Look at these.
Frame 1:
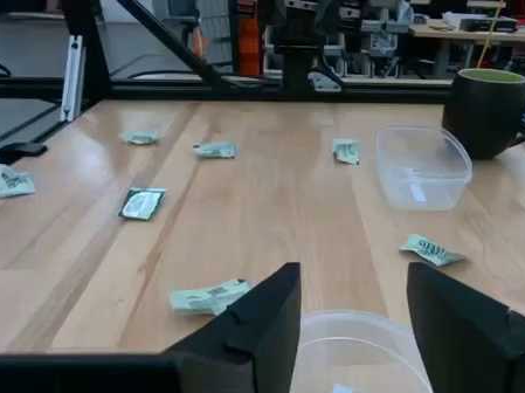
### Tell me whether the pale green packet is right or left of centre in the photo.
right

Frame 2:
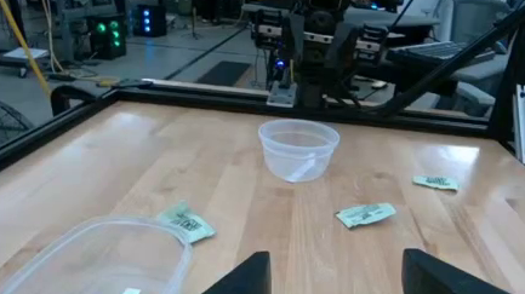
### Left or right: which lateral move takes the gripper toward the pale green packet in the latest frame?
left

